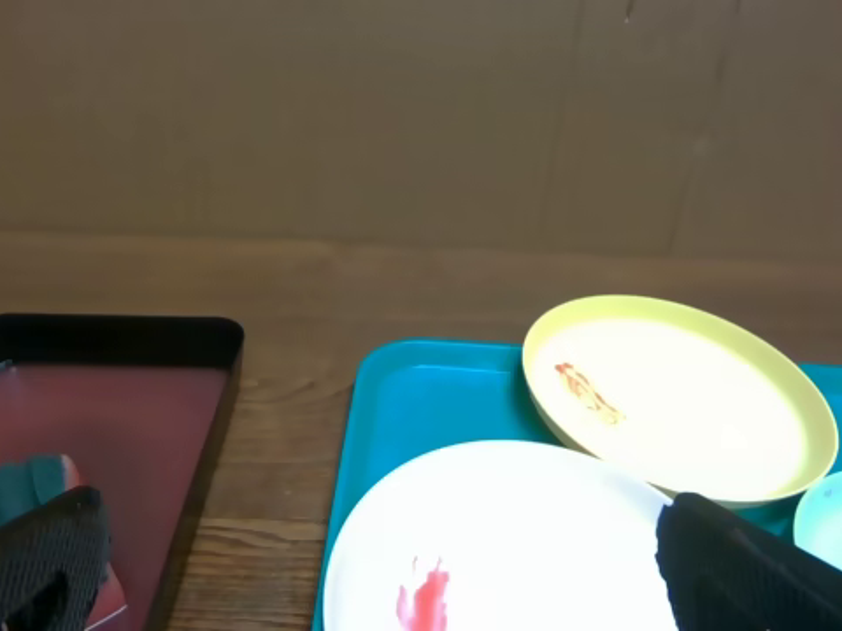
Is the tray at x=441, y=393 left or right of the gripper, and by how much? I need it in centimetres.
3.8 to the right
Compute the left/right, up/down and forward/back components of the move to the white plate at x=511, y=523, in the hand frame. I need it in centimetres.
6.4 to the right, then 15.0 down, then 14.4 forward
How far should I advance the hand so its fingertips are level with the tray at x=441, y=393? I need it in centimetres.
25.8
40 cm forward along the gripper axis — would that still leave it short of the yellow-green plate at x=667, y=393?
No
In which lateral direction, left or right, does the yellow-green plate at x=667, y=393 sit relative to the gripper?
right
